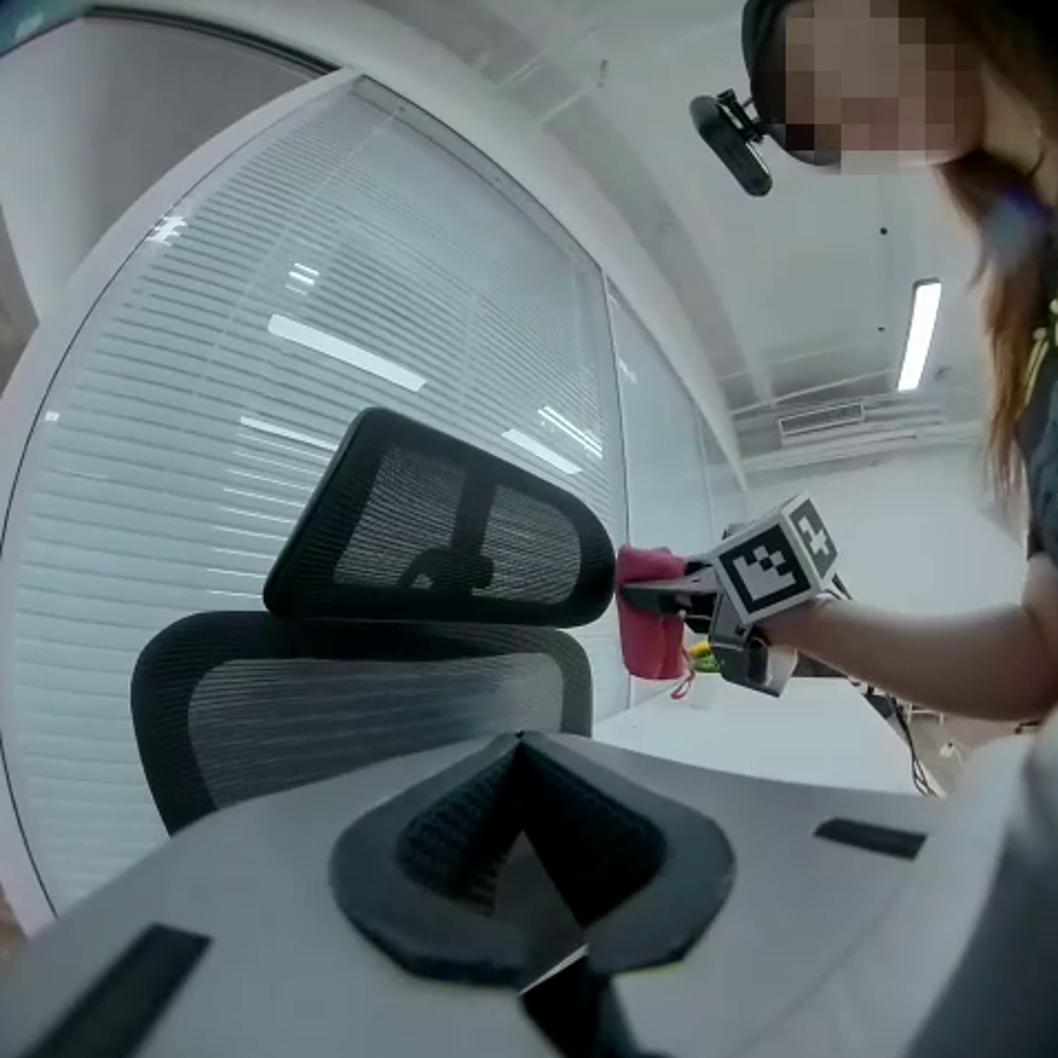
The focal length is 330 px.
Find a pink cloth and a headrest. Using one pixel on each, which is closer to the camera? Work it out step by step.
Pink cloth: at (651, 642), depth ≈ 33.1 cm
Headrest: at (415, 523), depth ≈ 26.7 cm
Depths: 26.7 < 33.1
Closer to the camera: headrest
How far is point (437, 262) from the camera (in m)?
0.52
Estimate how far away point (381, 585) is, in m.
0.25
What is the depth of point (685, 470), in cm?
141.5
